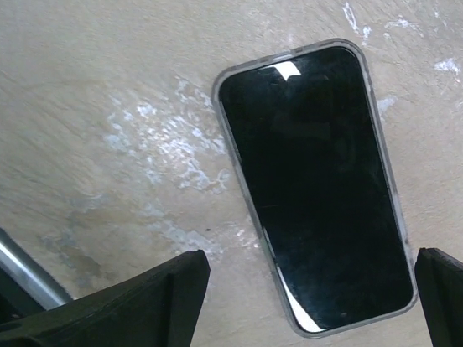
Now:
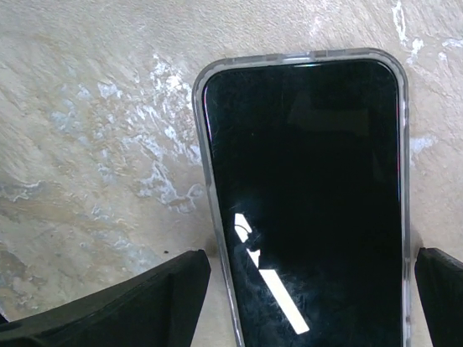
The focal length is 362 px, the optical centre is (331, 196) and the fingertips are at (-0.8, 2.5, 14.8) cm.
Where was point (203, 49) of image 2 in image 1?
[211, 64]
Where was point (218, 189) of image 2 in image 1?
[243, 168]
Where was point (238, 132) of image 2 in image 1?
[251, 119]
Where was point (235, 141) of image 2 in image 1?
[249, 126]
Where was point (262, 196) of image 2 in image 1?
[277, 166]
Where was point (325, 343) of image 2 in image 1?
[346, 276]
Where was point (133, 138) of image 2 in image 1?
[170, 143]
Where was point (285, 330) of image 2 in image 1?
[314, 272]
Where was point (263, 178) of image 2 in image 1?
[275, 151]
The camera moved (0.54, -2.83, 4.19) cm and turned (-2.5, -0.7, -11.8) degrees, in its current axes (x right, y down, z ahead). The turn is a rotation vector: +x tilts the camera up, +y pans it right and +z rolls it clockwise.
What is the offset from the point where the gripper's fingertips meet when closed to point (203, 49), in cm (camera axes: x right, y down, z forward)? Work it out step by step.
Match in image 1: (211, 64)
Lens distortion: small
Without the rotation = (211, 64) rotated by (2.5, 0.7, 11.8) degrees = (245, 25)
Disparity in x = 245 - 203 = 42 px
Pixels from centre = 245 - 331 = -86 px
Depth = (focal length * move right - pixels from centre * move ahead) / disparity = (362 * 0.54 - (-86) * 4.19) / 42 = (195.48 - (-360.34)) / 42 = 555.82 / 42 = 13.2 cm
Right of the camera = (x - centre x) * depth / focal length = (203 - 331) * 13.2 / 362 = -4.7 cm
Down from the camera = (y - centre y) * depth / focal length = (49 - 196) * 13.2 / 362 = -5.4 cm
From the fingertips = (right, down, depth) - fingertips = (-4.7, -5.4, 13.2) - (-0.8, 2.5, 14.8) = (-3.9, -7.9, -1.6) cm
Between the fingers? no
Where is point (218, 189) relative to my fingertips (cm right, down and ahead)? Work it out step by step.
Match in image 1: (243, 168)
Lens distortion: small
Without the rotation = (243, 168) rotated by (2.5, 0.7, 11.8) degrees = (256, 135)
Disparity in y = 135 - 189 = -54 px
Pixels from centre = 135 - 196 = -61 px
Depth = (focal length * move down - pixels from centre * move ahead) / disparity = (362 * (-2.83) - (-61) * 4.19) / (-54) = (-1024.46 - (-255.59)) / (-54) = -768.87 / (-54) = 14.2 cm
Right of the camera = (x - centre x) * depth / focal length = (218 - 331) * 14.2 / 362 = -4.4 cm
Down from the camera = (y - centre y) * depth / focal length = (189 - 196) * 14.2 / 362 = -0.3 cm
From the fingertips = (right, down, depth) - fingertips = (-4.4, -0.3, 14.2) - (-0.8, 2.5, 14.8) = (-3.6, -2.8, -0.6) cm
Between the fingers? no
